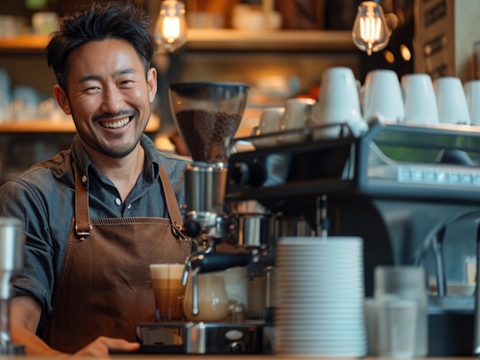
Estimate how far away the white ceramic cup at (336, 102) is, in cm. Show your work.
Edge pixels: (336, 67), (336, 137)
True span ≈ 12.4 cm
Span in the image = 137 − 67 = 70 px
Focal length ≈ 1450 px
Depth = focal length × true span ÷ span in the image = 1450 × 12.4 ÷ 70 = 256.9 cm
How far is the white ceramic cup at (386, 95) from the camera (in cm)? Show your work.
Edge pixels: (384, 69), (384, 121)
True span ≈ 9.3 cm
Span in the image = 121 − 69 = 52 px
Depth = focal length × true span ÷ span in the image = 1450 × 9.3 ÷ 52 = 259.3 cm
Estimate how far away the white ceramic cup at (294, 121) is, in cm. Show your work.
Edge pixels: (301, 98), (292, 142)
True span ≈ 8.3 cm
Span in the image = √((301 − 292)² + (142 − 98)²) = 45 px
Depth = focal length × true span ÷ span in the image = 1450 × 8.3 ÷ 45 = 267.4 cm
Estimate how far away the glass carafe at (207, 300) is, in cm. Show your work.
Edge pixels: (205, 274), (205, 321)
True span ≈ 9.1 cm
Span in the image = 321 − 274 = 47 px
Depth = focal length × true span ÷ span in the image = 1450 × 9.1 ÷ 47 = 280.7 cm
